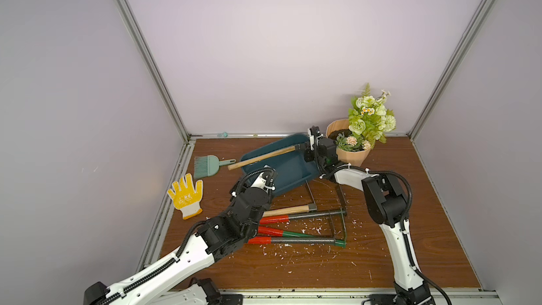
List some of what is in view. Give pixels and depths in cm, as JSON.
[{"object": "green artificial flowers", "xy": [370, 123], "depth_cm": 89.7}, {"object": "yellow white work glove", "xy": [187, 199], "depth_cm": 100.4}]
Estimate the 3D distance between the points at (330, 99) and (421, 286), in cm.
78.4
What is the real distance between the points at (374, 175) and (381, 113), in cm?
31.0
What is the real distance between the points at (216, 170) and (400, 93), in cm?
90.2
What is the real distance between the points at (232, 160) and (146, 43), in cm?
57.0
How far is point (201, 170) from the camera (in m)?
1.101
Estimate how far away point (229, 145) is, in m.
1.214
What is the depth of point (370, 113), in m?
0.876
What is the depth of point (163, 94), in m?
1.040
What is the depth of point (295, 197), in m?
1.007
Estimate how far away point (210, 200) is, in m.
1.008
